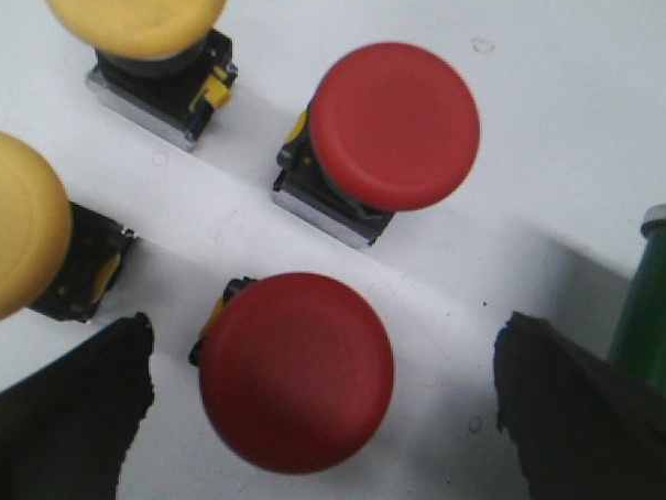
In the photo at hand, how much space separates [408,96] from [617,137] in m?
0.136

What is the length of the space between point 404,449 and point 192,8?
148 mm

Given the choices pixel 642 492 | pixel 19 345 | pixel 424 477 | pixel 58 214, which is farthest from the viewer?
pixel 424 477

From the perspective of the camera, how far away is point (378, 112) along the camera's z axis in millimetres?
116

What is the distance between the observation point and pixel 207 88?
0.147 m

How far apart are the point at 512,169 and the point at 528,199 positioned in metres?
0.013

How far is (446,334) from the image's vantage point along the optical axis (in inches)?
7.55

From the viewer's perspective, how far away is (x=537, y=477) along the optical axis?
9.8 cm

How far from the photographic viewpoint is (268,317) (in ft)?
0.348

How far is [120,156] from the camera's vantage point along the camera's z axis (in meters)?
0.176

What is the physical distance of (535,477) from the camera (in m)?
0.099

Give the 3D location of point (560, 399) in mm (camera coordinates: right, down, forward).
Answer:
(37, 24, 91)

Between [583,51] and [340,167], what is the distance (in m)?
0.156

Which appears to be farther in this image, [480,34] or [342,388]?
[480,34]

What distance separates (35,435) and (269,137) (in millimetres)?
133

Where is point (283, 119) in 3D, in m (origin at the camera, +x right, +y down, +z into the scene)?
(-0.017, -0.046, 0.189)

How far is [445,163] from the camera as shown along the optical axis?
117 mm

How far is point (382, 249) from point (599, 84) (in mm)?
113

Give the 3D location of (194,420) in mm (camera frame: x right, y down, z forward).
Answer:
(-44, 53, 173)

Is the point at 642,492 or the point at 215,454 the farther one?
the point at 215,454

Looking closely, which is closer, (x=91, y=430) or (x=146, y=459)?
(x=91, y=430)

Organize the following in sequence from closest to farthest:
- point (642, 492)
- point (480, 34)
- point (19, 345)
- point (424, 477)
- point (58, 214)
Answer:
1. point (642, 492)
2. point (58, 214)
3. point (19, 345)
4. point (424, 477)
5. point (480, 34)

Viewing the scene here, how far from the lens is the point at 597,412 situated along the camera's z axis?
8.1cm
